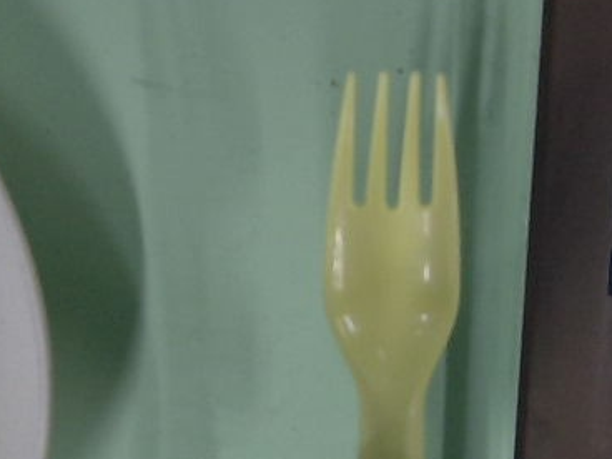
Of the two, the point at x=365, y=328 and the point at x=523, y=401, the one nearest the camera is the point at x=365, y=328.
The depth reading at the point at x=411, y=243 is 14.9 cm.
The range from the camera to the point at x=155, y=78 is 17.0 cm.
